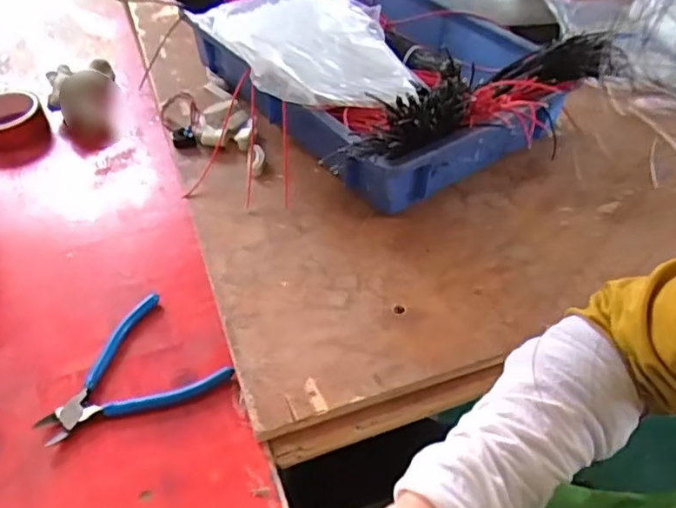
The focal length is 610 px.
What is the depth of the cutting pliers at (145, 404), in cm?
50.5
